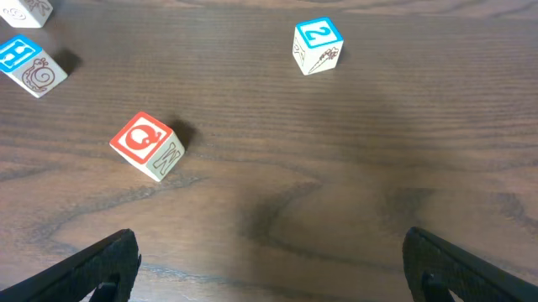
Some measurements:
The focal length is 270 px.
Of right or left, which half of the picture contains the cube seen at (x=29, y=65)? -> left
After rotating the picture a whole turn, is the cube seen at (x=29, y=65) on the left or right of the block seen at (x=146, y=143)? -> left
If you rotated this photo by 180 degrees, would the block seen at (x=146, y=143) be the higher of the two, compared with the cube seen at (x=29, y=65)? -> yes
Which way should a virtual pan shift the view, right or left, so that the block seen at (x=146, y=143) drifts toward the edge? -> right
